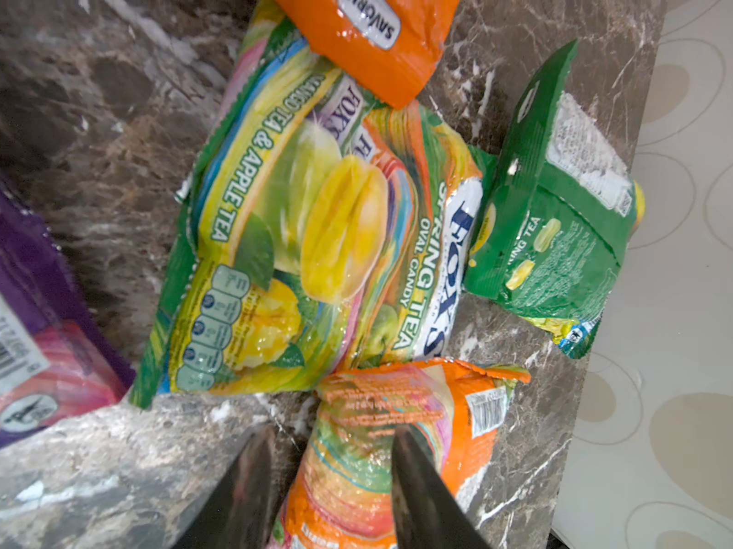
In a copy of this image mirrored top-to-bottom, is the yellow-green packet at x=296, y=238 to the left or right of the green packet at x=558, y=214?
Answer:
left
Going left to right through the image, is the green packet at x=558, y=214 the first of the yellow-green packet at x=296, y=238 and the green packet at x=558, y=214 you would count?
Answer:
no
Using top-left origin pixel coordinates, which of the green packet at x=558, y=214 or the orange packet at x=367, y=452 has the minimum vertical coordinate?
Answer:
the green packet
